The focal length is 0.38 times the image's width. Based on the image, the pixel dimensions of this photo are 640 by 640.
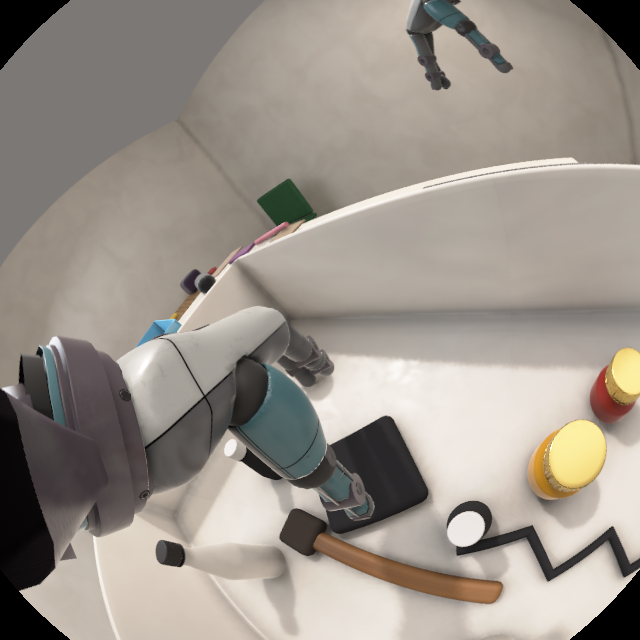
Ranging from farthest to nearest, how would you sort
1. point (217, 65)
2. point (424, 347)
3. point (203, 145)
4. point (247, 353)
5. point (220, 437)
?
point (203, 145)
point (217, 65)
point (424, 347)
point (247, 353)
point (220, 437)

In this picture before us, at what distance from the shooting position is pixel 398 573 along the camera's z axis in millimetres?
124

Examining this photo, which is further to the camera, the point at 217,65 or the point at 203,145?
the point at 203,145

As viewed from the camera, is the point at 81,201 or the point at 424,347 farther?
the point at 81,201

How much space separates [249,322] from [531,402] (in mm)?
267

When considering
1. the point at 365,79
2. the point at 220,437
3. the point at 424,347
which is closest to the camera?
the point at 220,437

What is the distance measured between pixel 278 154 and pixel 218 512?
2981mm

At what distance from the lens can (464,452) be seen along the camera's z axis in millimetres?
188

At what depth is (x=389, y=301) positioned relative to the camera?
35.0 centimetres

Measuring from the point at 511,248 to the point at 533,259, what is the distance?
29 millimetres

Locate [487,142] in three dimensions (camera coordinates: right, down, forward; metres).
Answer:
(1.364, -1.446, 1.282)

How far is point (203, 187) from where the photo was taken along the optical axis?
2626 millimetres

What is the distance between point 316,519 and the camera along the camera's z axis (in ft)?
0.672

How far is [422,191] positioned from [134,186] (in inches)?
126.27

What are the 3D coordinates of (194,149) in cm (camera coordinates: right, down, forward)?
(-170.7, -231.9, 245.0)

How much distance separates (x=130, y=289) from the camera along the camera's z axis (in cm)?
206.9

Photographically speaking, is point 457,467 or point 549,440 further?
point 457,467

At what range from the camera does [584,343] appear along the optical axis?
15.6 centimetres

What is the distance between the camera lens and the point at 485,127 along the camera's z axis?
46.80 inches

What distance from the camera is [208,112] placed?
2.007 metres

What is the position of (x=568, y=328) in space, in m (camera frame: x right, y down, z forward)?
(0.291, 0.010, 0.180)

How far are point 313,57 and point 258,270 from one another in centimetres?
231.6

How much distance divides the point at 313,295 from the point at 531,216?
1.152 ft
